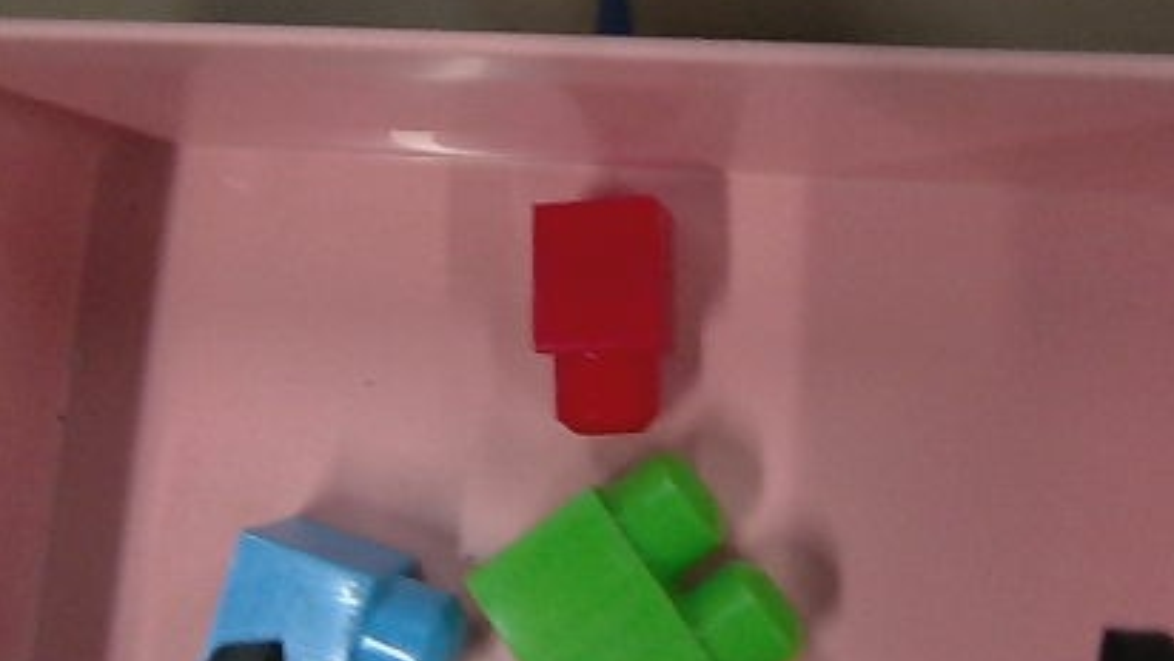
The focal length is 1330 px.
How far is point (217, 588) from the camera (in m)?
0.383
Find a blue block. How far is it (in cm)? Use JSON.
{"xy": [369, 636], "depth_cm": 33.5}
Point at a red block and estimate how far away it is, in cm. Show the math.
Location: (596, 252)
Edges: (602, 200), (602, 431)
Span in the image = 431 - 200 = 231 px
Physical span: about 5.9 cm
Depth = focal length * physical span / span in the image = 1330 * 5.9 / 231 = 34.0 cm
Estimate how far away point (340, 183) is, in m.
0.385
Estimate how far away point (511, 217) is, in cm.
37.6
